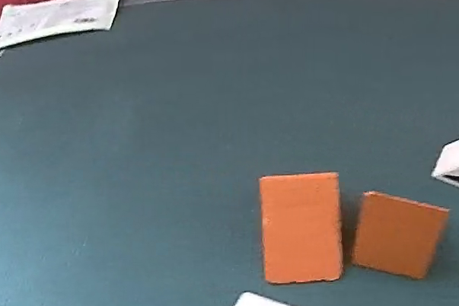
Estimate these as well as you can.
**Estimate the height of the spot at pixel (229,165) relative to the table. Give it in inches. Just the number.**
0.0

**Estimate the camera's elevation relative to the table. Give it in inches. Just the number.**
5.7

